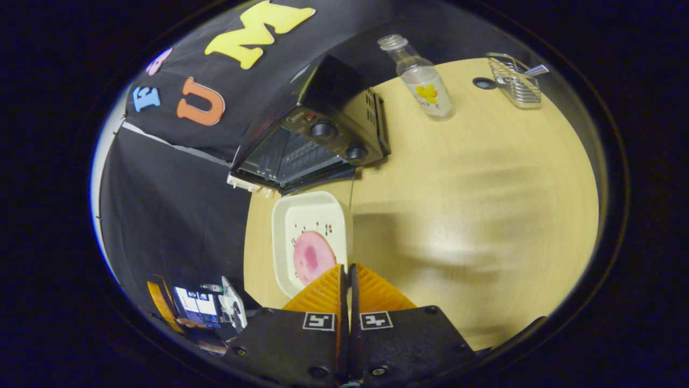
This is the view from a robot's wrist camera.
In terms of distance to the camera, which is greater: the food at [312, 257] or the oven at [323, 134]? The oven.
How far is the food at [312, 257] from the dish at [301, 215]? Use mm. 58 millimetres.
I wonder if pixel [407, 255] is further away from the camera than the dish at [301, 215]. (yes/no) Yes.
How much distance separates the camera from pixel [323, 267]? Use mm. 164 millimetres.
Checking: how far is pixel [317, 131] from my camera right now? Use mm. 207 millimetres.
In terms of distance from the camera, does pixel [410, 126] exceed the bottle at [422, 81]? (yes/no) Yes.
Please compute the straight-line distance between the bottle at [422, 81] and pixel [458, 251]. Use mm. 276 millimetres.
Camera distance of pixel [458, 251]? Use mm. 190 millimetres.
